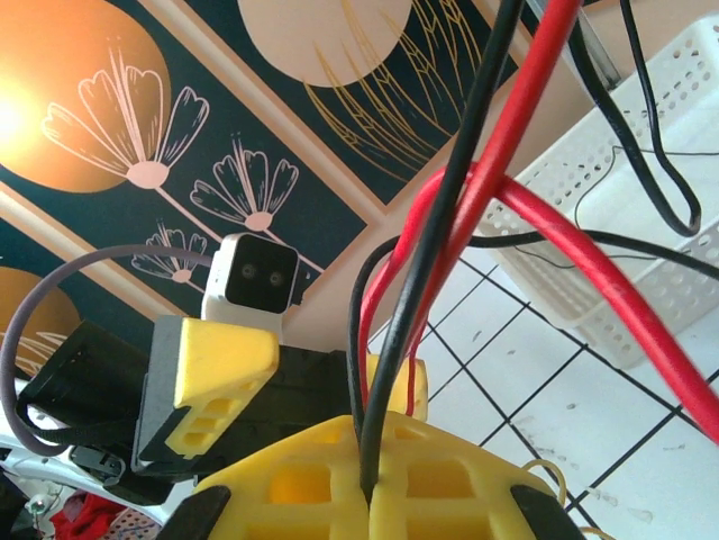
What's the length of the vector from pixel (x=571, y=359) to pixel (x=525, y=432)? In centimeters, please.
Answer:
roughly 8.2 cm
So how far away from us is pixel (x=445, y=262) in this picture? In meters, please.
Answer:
roughly 0.063 m
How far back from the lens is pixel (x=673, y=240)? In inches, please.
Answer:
roughly 16.3 in
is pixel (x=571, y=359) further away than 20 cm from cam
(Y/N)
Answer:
Y
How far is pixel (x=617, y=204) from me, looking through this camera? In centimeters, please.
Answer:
roughly 50.0 cm
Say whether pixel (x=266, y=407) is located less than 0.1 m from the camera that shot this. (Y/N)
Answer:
N
